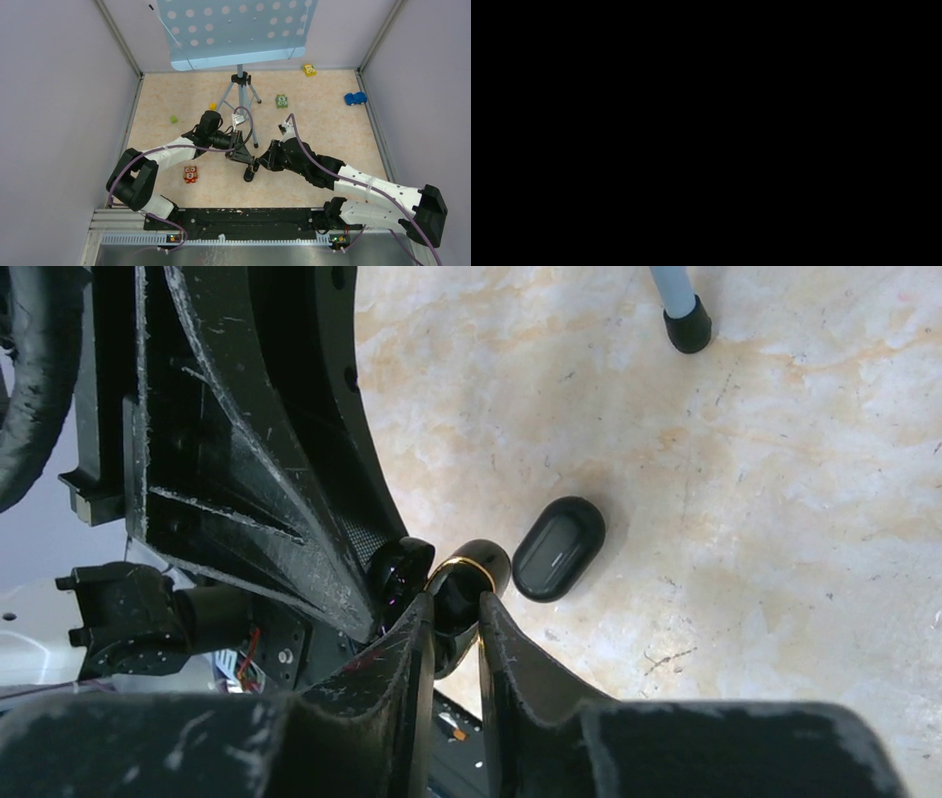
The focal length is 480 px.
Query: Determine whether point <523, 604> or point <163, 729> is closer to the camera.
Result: Between point <523, 604> and point <163, 729>, the one more in the foreground is point <163, 729>.
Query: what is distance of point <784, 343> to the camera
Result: In camera coordinates, point <784, 343> has a depth of 8.8 inches.
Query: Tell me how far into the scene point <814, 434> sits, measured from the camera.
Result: Point <814, 434> appears at a camera distance of 8.6 inches.
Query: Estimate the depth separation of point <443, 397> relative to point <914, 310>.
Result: The depth of point <443, 397> exceeds that of point <914, 310> by 5.7 inches.
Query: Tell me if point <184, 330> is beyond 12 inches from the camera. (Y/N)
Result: N.
